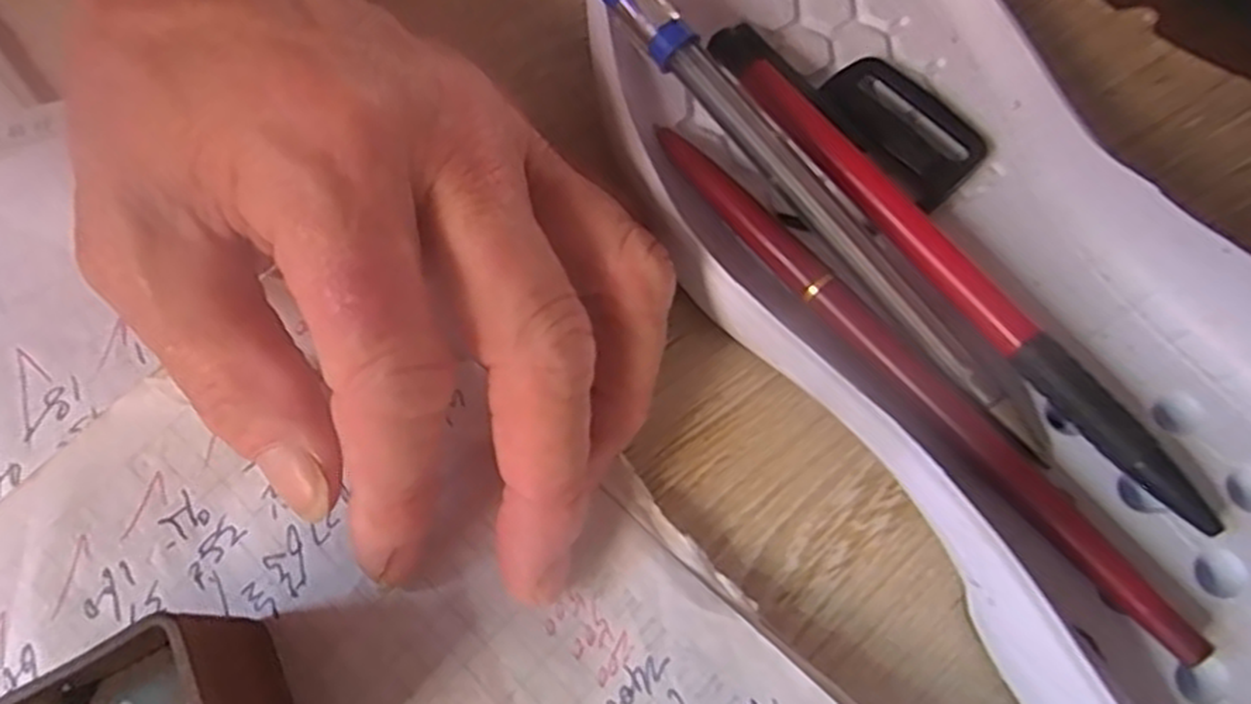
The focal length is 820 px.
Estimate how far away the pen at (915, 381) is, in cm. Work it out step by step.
Edges: (660, 130), (1204, 663)
True span parallel to the image plane ≈ 15.2 cm
Span in pixels = √((1204 − 660)² + (663 − 130)²) = 762 px
Distance from the camera = focal length × true span / span in pixels = 820 × 15.2 / 762 = 16.4 cm
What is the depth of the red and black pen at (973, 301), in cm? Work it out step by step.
Edges: (721, 29), (1212, 534)
True span parallel to the image plane ≈ 14.5 cm
Span in pixels = √((1212 − 721)² + (534 − 29)²) = 704 px
Distance from the camera = focal length × true span / span in pixels = 820 × 14.5 / 704 = 16.9 cm
